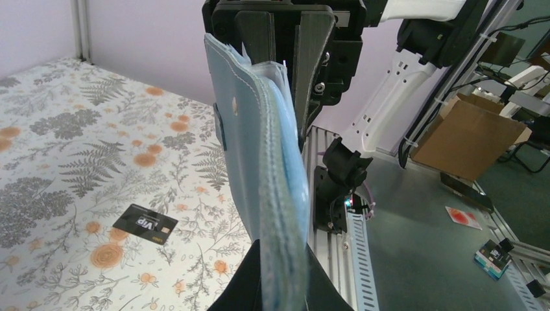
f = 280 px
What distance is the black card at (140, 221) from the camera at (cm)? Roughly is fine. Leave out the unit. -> 46
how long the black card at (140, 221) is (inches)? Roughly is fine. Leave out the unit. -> 3
